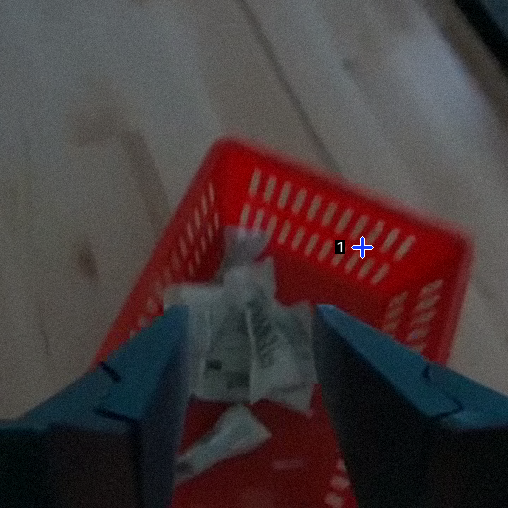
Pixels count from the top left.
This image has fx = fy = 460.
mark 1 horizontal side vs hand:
right
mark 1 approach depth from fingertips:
10 centimetres
